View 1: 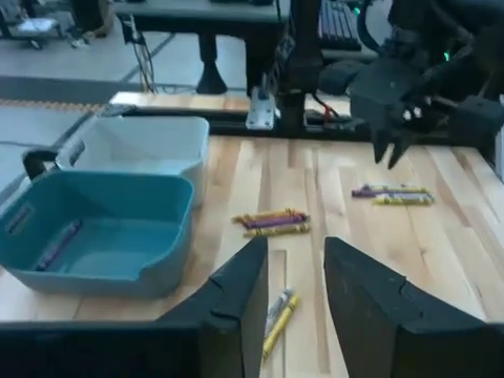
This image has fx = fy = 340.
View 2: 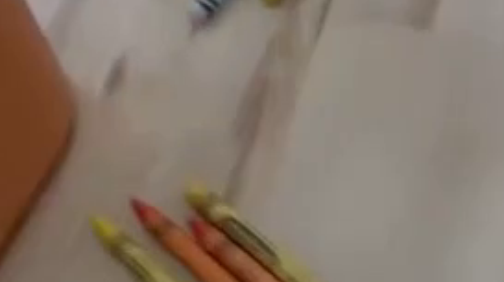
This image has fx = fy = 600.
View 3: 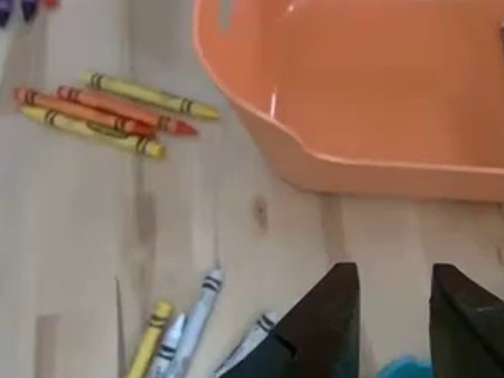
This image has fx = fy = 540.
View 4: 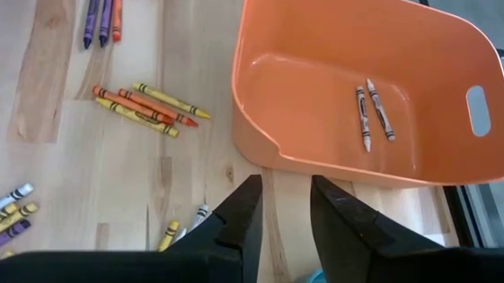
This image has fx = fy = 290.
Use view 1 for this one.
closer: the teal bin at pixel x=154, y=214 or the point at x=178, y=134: the teal bin at pixel x=154, y=214
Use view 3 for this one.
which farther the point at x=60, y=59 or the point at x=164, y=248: the point at x=60, y=59
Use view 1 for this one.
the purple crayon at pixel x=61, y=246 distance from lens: 17.4 in
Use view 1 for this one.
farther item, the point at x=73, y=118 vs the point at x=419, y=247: the point at x=73, y=118
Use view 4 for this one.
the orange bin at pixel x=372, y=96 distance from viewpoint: 15.2 in
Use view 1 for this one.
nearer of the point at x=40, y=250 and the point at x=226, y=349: the point at x=226, y=349
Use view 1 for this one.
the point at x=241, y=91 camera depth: 113.8 in
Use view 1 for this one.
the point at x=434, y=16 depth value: 11.1 in
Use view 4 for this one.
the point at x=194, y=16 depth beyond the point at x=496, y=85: 3.6 in
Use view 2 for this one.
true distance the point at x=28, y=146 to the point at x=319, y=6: 5.2 in
